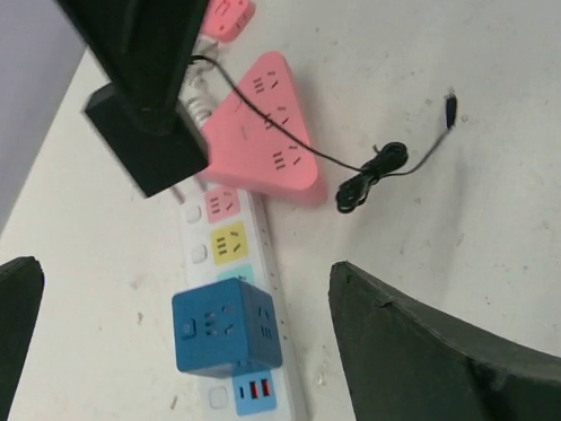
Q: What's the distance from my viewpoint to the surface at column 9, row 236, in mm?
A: It's about 605 mm away.
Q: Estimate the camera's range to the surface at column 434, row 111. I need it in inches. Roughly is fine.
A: I'd say 17 in.
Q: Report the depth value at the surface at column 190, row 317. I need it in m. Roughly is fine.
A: 0.35 m from the camera.
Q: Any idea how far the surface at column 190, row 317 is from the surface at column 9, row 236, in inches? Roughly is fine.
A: Looks like 15 in.
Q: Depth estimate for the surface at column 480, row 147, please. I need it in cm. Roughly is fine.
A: About 41 cm.
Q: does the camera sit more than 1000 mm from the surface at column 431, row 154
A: no
